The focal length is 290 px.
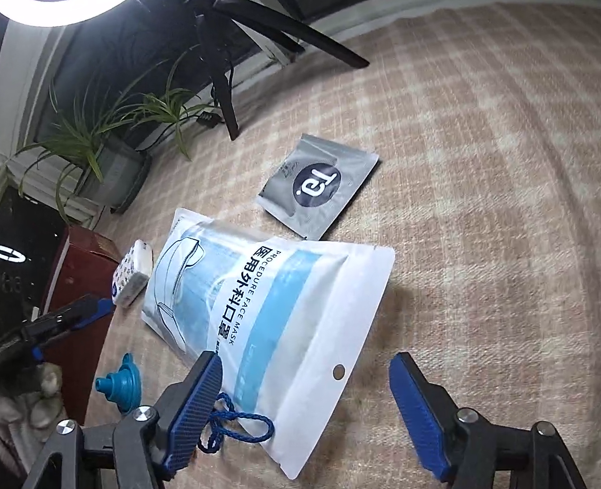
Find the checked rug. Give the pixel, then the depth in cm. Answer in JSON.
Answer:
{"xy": [514, 187], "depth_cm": 12.7}

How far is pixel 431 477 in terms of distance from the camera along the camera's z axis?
0.299 ft

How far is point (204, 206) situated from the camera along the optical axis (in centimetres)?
29.7

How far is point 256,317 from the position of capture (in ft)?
0.538

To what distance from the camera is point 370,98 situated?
22.2 cm

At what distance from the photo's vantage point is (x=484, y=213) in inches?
5.20

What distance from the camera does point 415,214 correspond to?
156 millimetres

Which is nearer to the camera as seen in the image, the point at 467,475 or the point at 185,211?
the point at 467,475

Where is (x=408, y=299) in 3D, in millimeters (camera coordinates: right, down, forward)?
(55, 27, 139)

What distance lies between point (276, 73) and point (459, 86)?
0.855ft

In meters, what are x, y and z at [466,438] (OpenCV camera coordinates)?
(0.044, 0.049, 0.054)

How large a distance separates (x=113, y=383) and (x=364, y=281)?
0.912 ft

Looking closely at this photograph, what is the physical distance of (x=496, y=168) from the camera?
137 millimetres

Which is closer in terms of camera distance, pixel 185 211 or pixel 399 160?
pixel 399 160

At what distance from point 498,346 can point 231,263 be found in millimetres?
168

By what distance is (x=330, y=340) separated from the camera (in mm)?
136

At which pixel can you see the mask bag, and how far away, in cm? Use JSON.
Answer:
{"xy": [266, 300], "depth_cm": 16.5}

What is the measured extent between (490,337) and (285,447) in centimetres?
11.7

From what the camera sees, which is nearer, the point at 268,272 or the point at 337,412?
the point at 337,412
